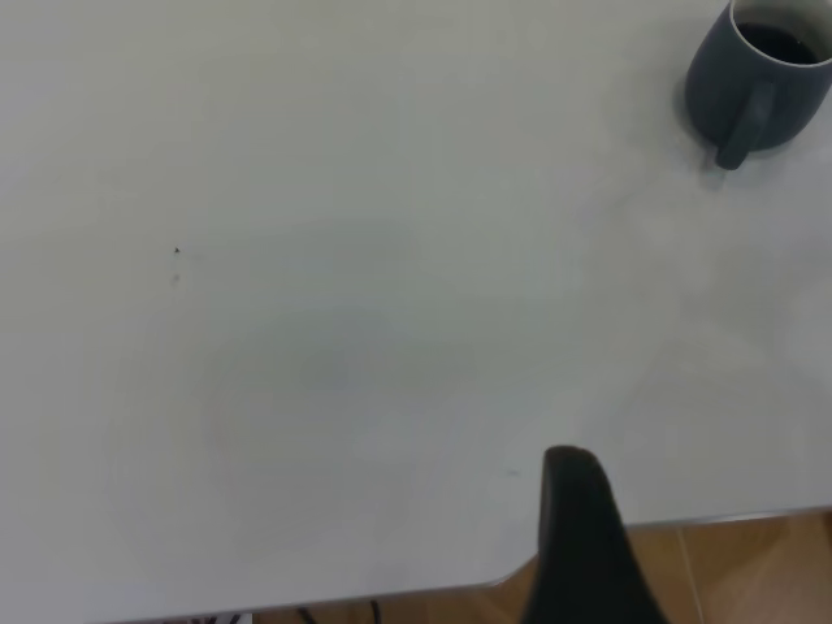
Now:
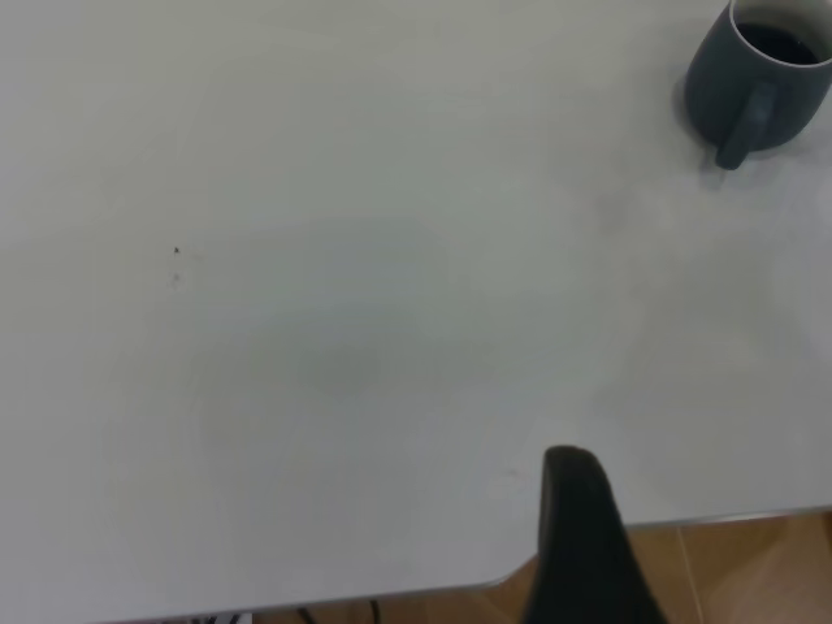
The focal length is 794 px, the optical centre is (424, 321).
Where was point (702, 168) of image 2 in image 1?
[703, 169]
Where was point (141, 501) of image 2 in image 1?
[139, 501]
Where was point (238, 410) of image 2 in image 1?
[237, 410]
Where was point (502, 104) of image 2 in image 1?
[502, 104]
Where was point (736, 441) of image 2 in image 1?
[736, 442]
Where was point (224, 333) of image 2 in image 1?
[222, 333]
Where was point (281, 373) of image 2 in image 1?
[280, 374]
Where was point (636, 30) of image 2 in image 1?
[636, 30]
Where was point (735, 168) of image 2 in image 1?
[735, 168]
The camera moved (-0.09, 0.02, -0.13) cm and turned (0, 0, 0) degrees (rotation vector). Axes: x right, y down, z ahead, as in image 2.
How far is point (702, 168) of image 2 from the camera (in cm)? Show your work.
Same point in image 1: (703, 169)
Lens distortion: small
Without the rotation = (703, 169) rotated by (0, 0, 0) degrees = (703, 169)
Shift in x = 703 - 702 = 1 px, too small to triangulate
Depth by eye ~ 57.8 cm
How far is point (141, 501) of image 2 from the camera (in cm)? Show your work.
Same point in image 1: (139, 501)
Lens distortion: small
Without the rotation = (139, 501) rotated by (0, 0, 0) degrees = (139, 501)
Shift in x = 139 - 141 = -2 px, too small to triangulate
Depth by eye ~ 46.4 cm
